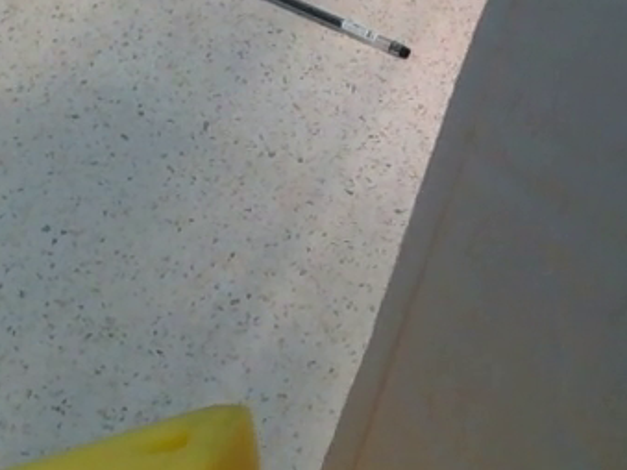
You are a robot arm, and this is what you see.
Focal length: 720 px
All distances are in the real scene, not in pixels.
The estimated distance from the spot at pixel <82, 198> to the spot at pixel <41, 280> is 52 millimeters.
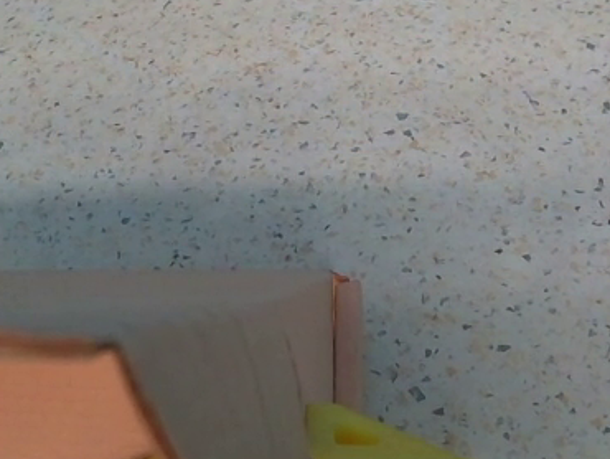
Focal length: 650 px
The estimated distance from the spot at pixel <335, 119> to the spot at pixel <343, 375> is 103 millimeters.
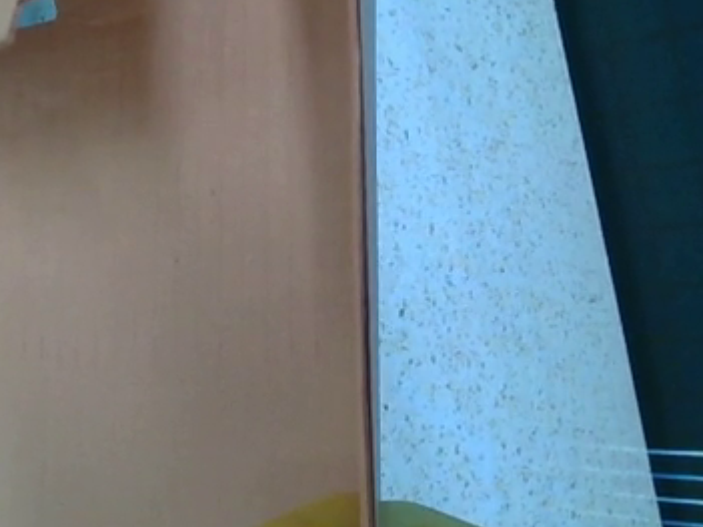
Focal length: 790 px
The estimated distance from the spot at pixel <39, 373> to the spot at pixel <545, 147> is 334 millimeters.
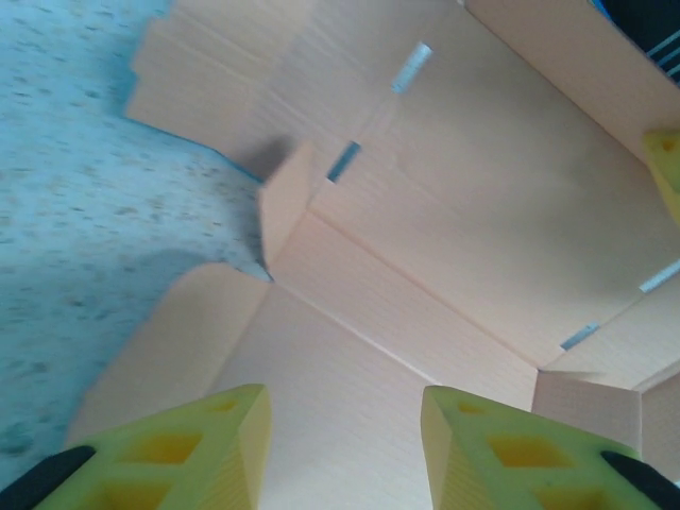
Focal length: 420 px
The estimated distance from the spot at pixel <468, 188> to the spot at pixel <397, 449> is 112 millimeters.
